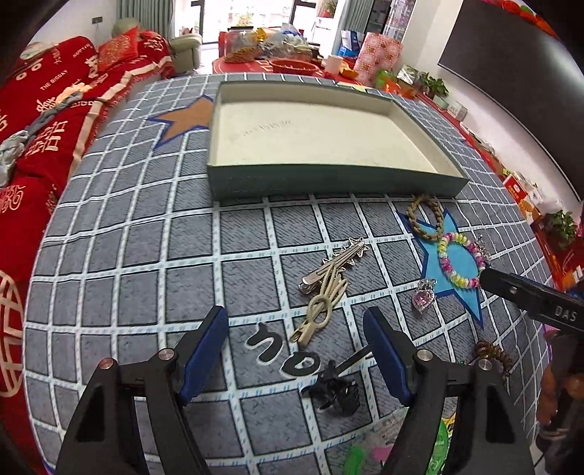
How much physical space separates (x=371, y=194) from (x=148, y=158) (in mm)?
286

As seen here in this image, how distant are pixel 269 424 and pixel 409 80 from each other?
296.5 cm

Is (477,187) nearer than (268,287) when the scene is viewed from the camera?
No

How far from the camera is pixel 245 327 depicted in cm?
15.2

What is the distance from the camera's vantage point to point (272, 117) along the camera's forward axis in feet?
0.998

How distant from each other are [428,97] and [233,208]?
8.552 ft

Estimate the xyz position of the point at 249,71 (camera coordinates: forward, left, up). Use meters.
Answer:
(0.770, 0.203, 0.807)

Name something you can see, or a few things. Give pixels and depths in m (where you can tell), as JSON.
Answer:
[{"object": "open green tray", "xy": [328, 182], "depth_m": 0.218}, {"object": "grey grid-pattern cloth", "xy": [145, 255], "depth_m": 0.167}, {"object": "red-covered sofa", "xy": [61, 135]}, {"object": "pink heart pendant", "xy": [423, 299]}, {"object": "silver star-trimmed hair clip", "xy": [337, 263]}, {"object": "beige hair clip", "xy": [321, 311]}]

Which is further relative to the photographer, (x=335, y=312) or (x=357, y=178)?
(x=357, y=178)

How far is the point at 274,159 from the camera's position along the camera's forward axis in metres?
0.250

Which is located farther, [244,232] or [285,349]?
[244,232]

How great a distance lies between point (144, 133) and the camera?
25.7 cm

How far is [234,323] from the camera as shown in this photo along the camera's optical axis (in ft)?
0.500

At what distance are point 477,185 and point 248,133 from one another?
0.463 metres

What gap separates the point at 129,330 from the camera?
132mm

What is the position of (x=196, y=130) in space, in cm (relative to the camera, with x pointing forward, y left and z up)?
(26.8, 14.0, 17.0)

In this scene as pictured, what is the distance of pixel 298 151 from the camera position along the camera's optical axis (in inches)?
10.49

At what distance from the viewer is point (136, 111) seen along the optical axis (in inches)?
11.44
